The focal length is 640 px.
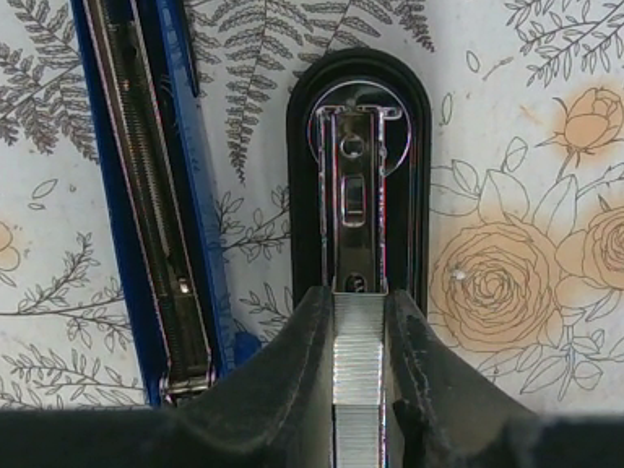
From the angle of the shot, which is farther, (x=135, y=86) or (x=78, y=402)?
(x=78, y=402)

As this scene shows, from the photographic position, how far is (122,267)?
0.566 feet

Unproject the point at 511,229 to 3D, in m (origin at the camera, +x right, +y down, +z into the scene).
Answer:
(0.060, -0.001, 0.187)

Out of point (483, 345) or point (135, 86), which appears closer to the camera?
point (135, 86)

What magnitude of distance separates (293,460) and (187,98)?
0.130 meters

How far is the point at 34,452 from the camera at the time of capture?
3.4cm

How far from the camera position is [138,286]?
0.570 feet

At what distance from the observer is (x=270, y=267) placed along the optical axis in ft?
0.641

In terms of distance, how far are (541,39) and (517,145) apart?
3.1 centimetres

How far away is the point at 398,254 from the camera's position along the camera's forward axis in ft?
0.591

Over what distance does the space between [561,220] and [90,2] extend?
0.142m

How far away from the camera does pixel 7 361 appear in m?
0.208

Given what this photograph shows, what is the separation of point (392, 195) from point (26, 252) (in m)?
0.113

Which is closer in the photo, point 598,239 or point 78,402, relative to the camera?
point 598,239

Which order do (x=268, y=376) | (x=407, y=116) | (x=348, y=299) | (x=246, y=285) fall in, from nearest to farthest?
(x=268, y=376)
(x=348, y=299)
(x=407, y=116)
(x=246, y=285)

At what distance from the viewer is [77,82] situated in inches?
7.52

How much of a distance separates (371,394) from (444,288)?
4.6 cm

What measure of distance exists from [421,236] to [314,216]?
3.2cm

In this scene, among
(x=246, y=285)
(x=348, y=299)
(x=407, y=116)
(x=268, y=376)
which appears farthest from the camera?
(x=246, y=285)

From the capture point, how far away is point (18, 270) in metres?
0.202

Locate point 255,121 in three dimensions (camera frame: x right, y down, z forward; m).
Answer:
(-0.016, -0.033, 0.188)

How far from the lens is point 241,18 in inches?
7.23

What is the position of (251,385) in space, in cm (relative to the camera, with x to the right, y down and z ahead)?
(-0.8, 2.1, 9.0)
